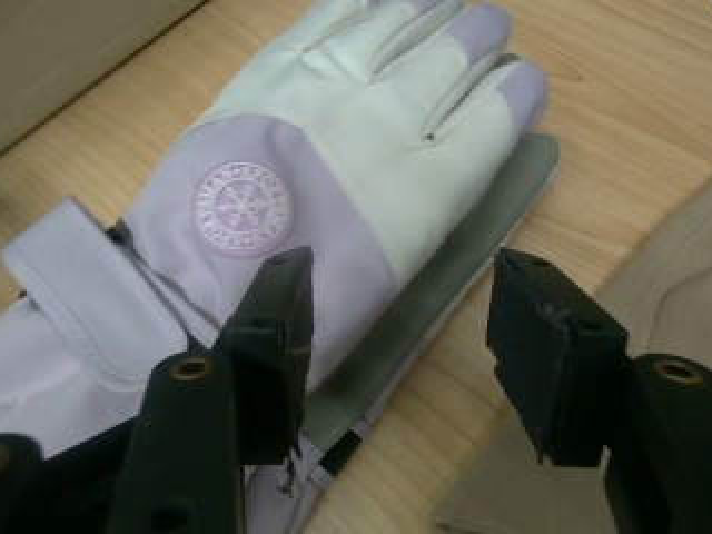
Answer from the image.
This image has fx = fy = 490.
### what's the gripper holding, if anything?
Nothing between the jaws.

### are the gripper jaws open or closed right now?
The gripper jaws are open, with a clear gap between them.

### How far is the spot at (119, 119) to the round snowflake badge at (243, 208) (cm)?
16.0 centimetres

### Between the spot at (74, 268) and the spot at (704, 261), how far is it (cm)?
23.1 centimetres

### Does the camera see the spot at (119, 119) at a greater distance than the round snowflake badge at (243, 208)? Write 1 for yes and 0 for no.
1

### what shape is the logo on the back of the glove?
The logo is round.

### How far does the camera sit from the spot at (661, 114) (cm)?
22.6 centimetres

